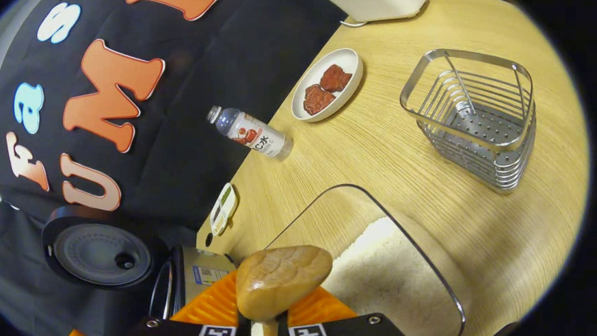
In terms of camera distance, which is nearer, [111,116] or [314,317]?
[314,317]

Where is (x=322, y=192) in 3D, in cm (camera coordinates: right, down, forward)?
(3.7, 4.2, 33.3)

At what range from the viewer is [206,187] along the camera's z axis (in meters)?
0.72

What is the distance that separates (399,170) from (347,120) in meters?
0.15

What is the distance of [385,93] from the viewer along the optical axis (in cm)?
30.3

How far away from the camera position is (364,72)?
36.4 centimetres

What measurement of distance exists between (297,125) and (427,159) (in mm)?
328

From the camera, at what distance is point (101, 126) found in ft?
1.53

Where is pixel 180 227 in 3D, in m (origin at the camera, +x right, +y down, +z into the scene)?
(-0.471, 0.280, 0.771)

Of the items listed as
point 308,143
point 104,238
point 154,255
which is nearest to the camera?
point 104,238

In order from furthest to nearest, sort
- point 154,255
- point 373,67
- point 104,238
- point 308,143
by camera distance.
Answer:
point 308,143 > point 373,67 > point 154,255 > point 104,238

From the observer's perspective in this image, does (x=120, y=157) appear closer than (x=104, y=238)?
No

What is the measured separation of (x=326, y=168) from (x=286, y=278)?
0.28 m

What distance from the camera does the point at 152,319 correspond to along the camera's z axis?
0.05 meters

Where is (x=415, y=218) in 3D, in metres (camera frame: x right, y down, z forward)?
(0.124, 0.057, 0.199)

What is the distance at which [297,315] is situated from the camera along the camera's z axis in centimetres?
8.0

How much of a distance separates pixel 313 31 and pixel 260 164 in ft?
1.59

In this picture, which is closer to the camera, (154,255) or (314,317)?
(314,317)

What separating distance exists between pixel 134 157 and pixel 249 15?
621mm

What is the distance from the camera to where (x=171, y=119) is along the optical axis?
56.1 centimetres

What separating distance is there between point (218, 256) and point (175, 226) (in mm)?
581

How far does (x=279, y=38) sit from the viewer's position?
533 millimetres

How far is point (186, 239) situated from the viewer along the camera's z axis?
2.584 feet
